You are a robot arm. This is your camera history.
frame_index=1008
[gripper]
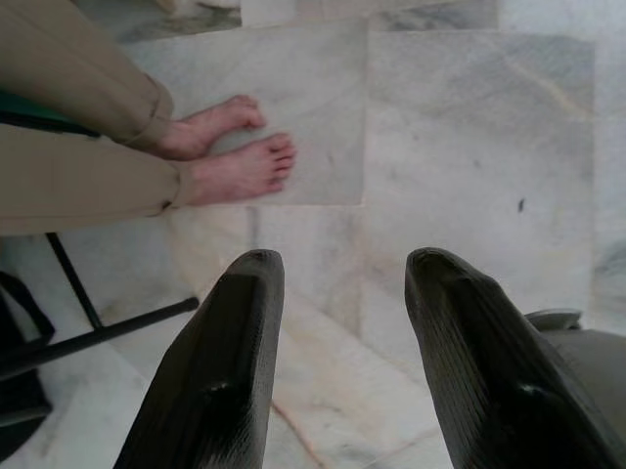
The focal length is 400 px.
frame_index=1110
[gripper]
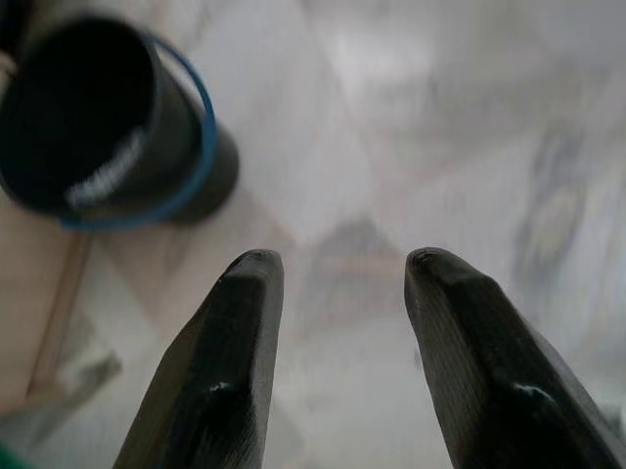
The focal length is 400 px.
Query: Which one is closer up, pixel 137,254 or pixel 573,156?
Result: The nearer one is pixel 573,156.
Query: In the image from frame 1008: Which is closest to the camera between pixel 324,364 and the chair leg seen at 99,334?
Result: The closer one is the chair leg seen at 99,334.
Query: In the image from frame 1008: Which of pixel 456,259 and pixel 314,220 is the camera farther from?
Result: That would be pixel 314,220.
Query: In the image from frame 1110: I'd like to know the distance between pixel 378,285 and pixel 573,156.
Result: Roughly 13.9 in.
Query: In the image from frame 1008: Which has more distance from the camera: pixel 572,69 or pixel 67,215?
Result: Pixel 572,69 is more distant.
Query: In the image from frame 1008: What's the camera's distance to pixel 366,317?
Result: 25.3 in or so.
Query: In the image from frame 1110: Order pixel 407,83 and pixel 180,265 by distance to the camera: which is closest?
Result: Pixel 407,83 is closer.
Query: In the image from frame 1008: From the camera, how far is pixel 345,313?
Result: Estimated at 25.6 in.
